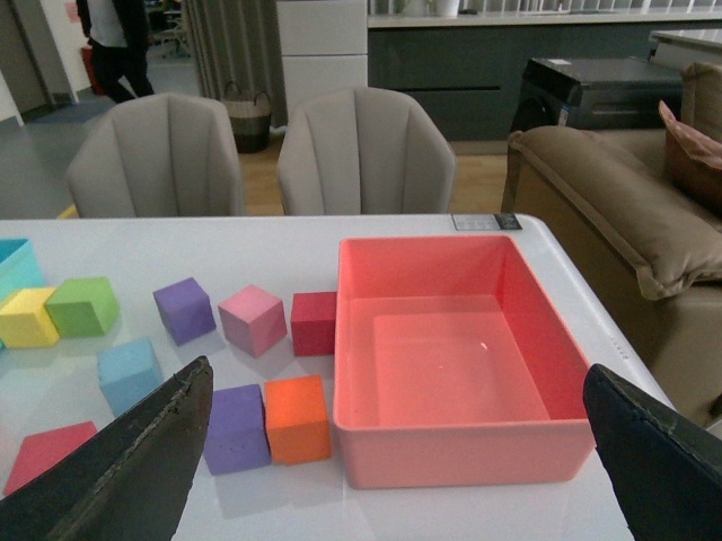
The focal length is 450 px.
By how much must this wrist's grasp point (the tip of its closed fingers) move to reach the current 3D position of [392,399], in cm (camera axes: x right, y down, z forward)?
(2.7, 11.8, 41.1)

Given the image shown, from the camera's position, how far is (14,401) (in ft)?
1.712

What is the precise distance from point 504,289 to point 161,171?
3.304 ft

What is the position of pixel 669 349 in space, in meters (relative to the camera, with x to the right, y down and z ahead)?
(0.662, 0.159, 0.957)

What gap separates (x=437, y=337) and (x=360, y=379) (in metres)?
0.126

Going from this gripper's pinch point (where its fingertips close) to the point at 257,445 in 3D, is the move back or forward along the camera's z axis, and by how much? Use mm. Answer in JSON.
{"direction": "forward", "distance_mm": 327}

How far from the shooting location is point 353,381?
21.04 inches

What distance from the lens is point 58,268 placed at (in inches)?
30.10

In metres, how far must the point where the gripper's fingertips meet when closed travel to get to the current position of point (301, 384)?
0.372

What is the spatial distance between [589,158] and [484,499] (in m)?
1.182

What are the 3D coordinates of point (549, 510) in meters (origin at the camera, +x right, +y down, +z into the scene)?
(0.173, 0.215, 0.409)

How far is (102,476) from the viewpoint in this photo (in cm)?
6.5

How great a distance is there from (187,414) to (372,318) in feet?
1.813

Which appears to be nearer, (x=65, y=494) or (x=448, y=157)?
(x=65, y=494)

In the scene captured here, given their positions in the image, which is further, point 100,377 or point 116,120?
point 116,120

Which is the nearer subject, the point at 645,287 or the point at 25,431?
the point at 25,431

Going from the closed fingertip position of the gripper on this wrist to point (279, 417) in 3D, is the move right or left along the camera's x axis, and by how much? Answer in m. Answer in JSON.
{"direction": "left", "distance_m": 0.085}

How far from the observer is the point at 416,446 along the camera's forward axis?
14.84 inches

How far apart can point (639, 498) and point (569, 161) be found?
144.8cm

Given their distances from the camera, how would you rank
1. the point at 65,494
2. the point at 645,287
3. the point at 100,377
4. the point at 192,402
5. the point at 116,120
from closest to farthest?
the point at 65,494
the point at 192,402
the point at 100,377
the point at 645,287
the point at 116,120

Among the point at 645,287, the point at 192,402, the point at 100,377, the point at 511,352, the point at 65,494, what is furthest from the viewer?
the point at 645,287

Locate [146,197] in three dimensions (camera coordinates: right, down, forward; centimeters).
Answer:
(-60.4, -22.0, 125.2)

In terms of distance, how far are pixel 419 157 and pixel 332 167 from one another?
0.772 ft

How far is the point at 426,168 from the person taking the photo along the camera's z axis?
1.206 m

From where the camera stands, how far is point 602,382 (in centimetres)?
9.3

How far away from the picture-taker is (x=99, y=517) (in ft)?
0.207

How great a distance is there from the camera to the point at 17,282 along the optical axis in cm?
61.6
